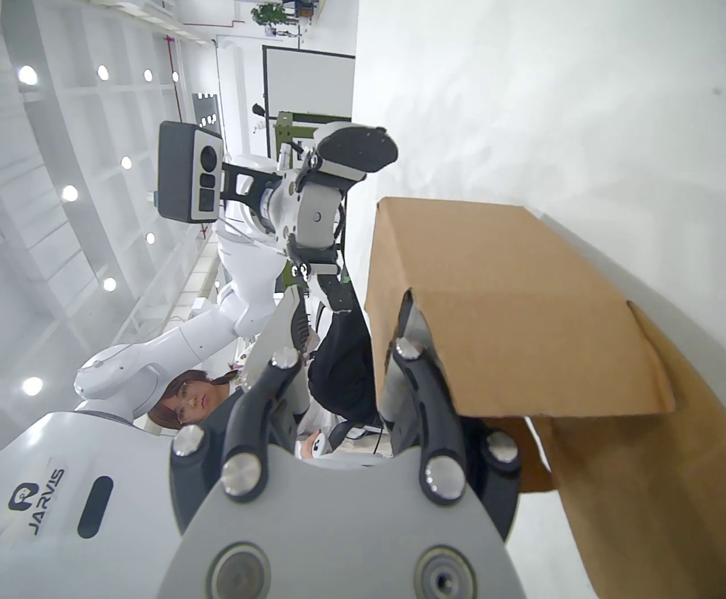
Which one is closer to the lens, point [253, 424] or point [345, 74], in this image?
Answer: Point [253, 424].
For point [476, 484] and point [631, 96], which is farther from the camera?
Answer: Point [631, 96].
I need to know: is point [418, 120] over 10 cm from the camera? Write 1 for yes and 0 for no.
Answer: 1
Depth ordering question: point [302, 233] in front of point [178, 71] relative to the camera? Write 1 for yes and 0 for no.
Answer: 1
